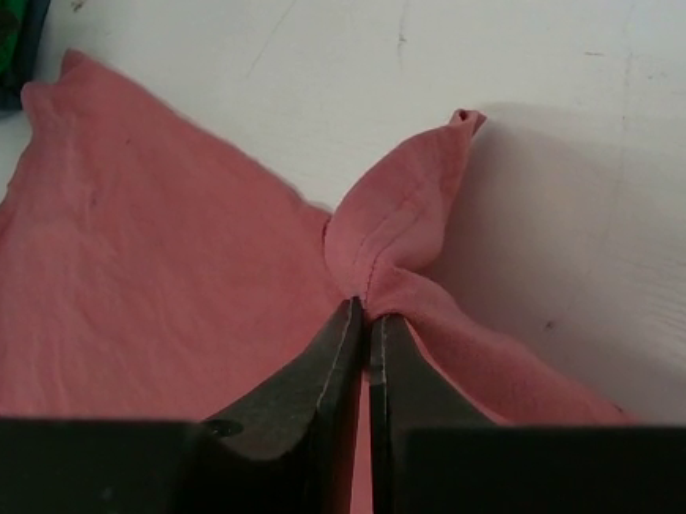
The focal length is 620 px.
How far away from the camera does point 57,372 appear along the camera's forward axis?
483 mm

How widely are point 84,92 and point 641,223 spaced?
1.490 feet

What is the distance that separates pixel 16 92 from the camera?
1.976 feet

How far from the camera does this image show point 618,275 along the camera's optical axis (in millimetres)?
229

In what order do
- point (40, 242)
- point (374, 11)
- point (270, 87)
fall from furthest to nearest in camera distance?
point (40, 242) → point (270, 87) → point (374, 11)

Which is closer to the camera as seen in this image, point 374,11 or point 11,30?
point 374,11

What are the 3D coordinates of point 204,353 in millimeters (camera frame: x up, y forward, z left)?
(-57, 377, 82)

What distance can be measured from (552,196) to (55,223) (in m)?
0.42

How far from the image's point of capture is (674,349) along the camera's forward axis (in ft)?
0.70

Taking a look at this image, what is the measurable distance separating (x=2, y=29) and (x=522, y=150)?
39.0 centimetres

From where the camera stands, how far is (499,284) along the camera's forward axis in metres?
0.26

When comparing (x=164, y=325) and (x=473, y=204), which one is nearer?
(x=473, y=204)

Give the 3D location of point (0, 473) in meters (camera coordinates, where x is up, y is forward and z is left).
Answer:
(-0.011, 0.033, 0.018)

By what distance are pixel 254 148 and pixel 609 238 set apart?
0.22 m

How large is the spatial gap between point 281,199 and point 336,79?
7.4cm

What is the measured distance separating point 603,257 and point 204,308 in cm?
24.0

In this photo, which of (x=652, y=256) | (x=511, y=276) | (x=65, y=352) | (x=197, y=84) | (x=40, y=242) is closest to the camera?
(x=652, y=256)

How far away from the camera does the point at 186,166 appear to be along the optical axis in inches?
16.53

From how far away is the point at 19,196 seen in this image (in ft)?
1.89

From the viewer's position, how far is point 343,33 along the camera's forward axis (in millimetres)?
346

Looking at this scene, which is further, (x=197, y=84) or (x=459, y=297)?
(x=197, y=84)

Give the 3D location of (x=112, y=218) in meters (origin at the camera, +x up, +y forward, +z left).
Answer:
(0.029, 0.466, 0.167)

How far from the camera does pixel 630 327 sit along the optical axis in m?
0.22
